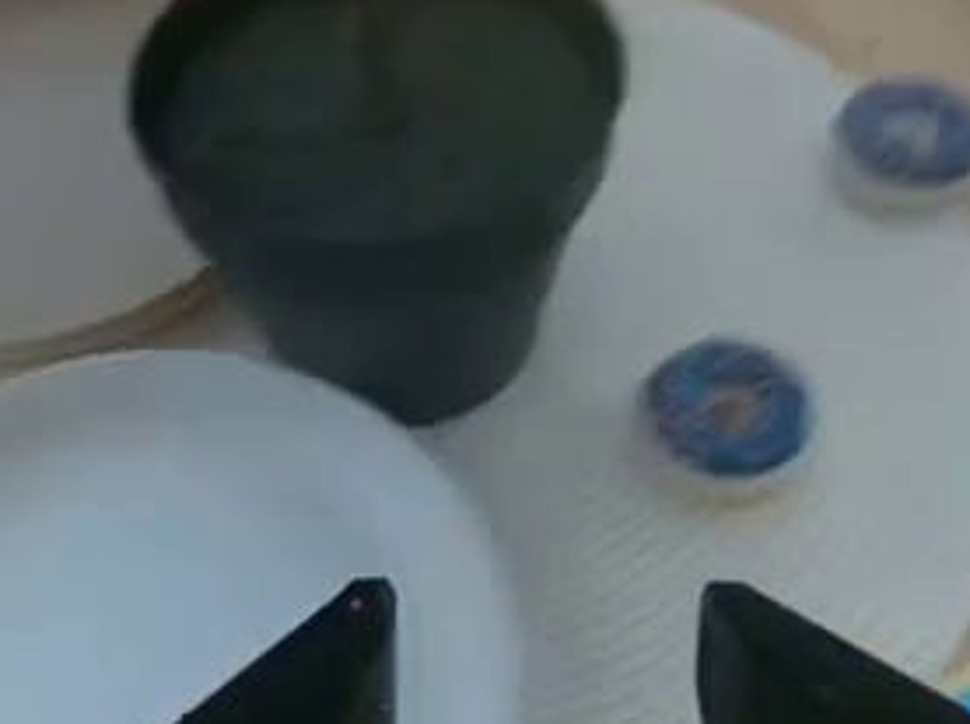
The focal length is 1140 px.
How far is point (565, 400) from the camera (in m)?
0.339
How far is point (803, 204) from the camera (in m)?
0.375
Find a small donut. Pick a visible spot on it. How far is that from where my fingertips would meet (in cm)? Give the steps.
Where the fingertips would meet: pixel (542, 665), depth ≈ 10.9 cm
Small donut: pixel (726, 410), depth ≈ 31.5 cm
Forward = object depth - fingertip depth = 31.5 - 10.9 = 20.6 cm
Right of the fingertips ≈ 7.1 cm
Down from the fingertips ≈ -3.6 cm
Straight-line distance = √(forward² + right² + down²) = √(20.6² + 7.1² + (-3.6)²) = 22.1 cm
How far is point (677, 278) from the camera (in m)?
0.362
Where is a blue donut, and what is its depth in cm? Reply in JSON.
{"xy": [912, 127], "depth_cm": 37.0}
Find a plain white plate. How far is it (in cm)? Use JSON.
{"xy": [96, 540], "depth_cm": 31.7}
